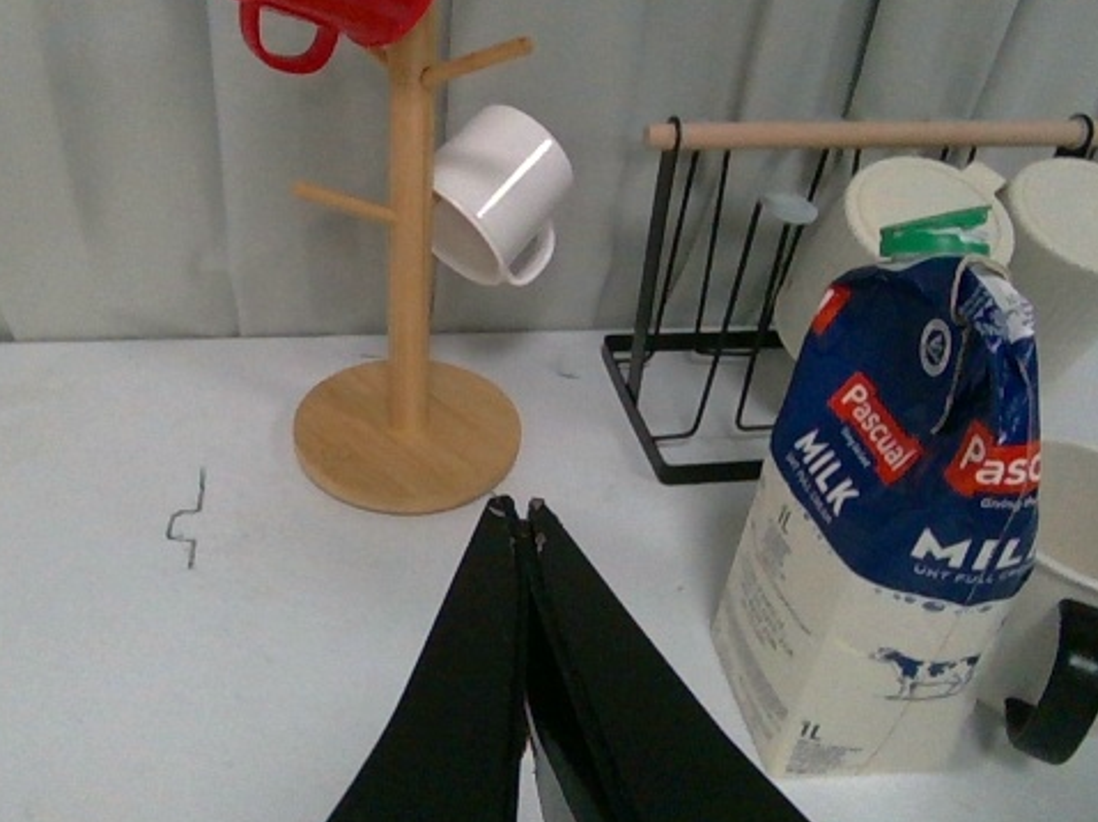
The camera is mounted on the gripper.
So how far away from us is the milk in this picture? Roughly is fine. I'd estimate 0.28 meters.
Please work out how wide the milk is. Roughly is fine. Best guess: 0.09 meters.
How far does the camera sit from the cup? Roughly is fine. 0.32 meters.
